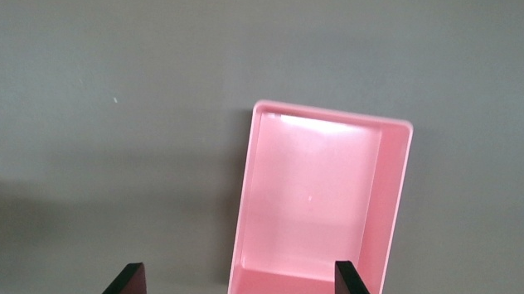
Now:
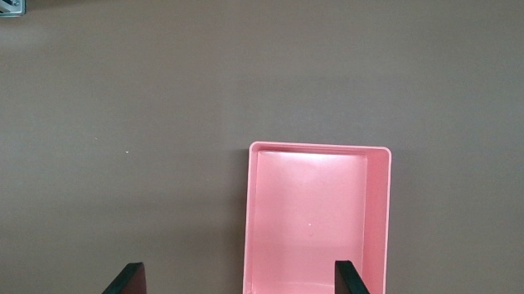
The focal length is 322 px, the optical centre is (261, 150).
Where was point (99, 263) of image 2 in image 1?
[79, 219]
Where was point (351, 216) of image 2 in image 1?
[356, 194]
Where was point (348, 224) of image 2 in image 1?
[352, 201]
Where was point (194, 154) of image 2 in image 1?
[190, 110]
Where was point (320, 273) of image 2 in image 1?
[317, 250]
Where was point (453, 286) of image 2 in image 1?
[453, 276]
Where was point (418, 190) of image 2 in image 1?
[432, 173]
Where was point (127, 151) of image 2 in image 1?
[115, 100]
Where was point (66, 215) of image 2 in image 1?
[45, 164]
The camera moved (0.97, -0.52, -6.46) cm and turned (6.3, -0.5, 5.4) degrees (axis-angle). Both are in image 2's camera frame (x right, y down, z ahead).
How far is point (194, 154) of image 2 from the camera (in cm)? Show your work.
Same point in image 1: (190, 110)
Lens distortion: small
Without the rotation = (190, 110) rotated by (-6.3, 0.5, -5.4) degrees = (192, 152)
Disparity in x = 192 - 194 = -2 px, too small to triangulate
Depth ≈ 64.5 cm
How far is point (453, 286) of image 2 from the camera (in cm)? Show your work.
Same point in image 1: (453, 276)
Lens distortion: small
Without the rotation = (453, 276) rotated by (-6.3, 0.5, -5.4) degrees = (480, 299)
Disparity in x = 480 - 453 = 27 px
Pixels from centre = 480 - 261 = 219 px
Depth = (focal length * move right - pixels from centre * move ahead) / disparity = (322 * 0.97 - 219 * (-6.46)) / 27 = (312.34 - (-1414.74)) / 27 = 1727.08 / 27 = 64.0 cm
